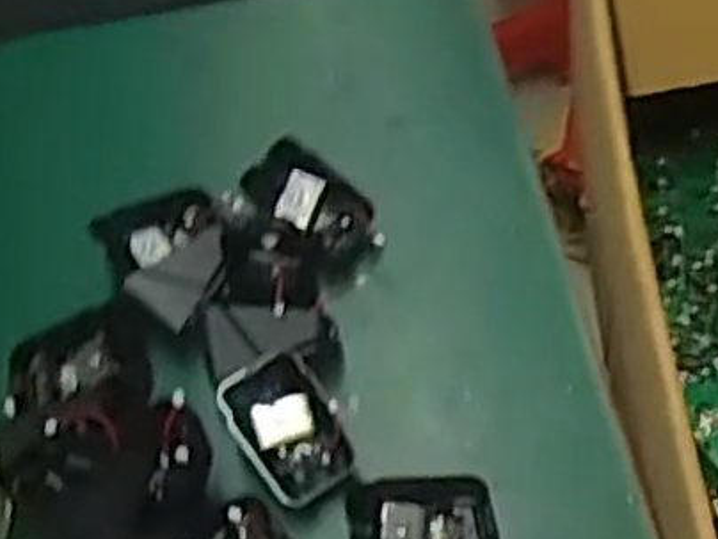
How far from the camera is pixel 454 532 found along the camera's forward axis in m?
0.546

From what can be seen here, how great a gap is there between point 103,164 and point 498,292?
0.250 metres

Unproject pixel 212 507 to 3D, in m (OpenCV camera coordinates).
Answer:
(-0.069, 0.113, 0.556)

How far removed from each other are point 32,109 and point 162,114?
8.0cm

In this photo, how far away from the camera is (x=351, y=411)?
0.606 m

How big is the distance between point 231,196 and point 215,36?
0.156 m

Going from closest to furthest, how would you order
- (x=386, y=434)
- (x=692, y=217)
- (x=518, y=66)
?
(x=386, y=434)
(x=692, y=217)
(x=518, y=66)

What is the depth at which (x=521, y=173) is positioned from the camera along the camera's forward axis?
0.681 metres

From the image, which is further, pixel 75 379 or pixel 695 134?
pixel 695 134

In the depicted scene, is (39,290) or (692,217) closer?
(39,290)

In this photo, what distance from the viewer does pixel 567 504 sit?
559 millimetres

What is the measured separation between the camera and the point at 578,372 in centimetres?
60.4

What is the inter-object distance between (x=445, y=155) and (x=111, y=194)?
0.198 meters

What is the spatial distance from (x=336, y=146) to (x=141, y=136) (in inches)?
4.78

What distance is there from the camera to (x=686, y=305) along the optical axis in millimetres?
736

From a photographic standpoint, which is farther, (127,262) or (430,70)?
(430,70)

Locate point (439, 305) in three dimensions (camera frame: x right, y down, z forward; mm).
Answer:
(45, 20, 637)

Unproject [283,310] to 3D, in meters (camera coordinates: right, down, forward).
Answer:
(-0.037, 0.020, 0.581)

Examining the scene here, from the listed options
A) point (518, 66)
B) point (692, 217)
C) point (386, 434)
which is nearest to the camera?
point (386, 434)

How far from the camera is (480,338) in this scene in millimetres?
624

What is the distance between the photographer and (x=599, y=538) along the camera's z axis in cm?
54.8

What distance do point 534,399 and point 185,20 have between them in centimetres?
34.1

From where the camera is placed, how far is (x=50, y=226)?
2.287 ft
